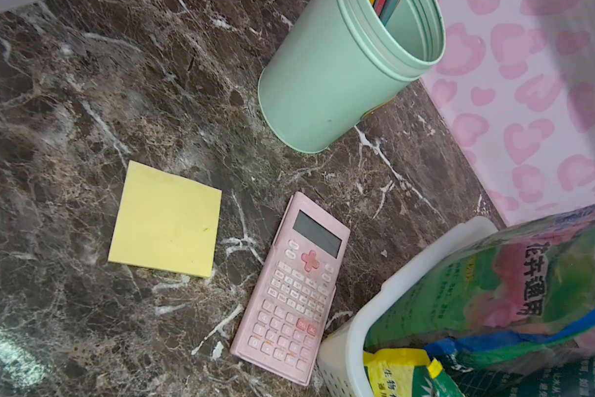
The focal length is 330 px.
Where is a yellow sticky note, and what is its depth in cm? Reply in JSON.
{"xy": [169, 210], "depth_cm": 27.1}
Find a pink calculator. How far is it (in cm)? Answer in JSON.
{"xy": [277, 341], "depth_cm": 29.3}
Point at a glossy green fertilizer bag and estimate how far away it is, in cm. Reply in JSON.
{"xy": [535, 283], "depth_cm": 20.2}
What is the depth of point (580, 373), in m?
0.231
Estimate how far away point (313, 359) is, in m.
0.313
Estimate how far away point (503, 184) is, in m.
0.603
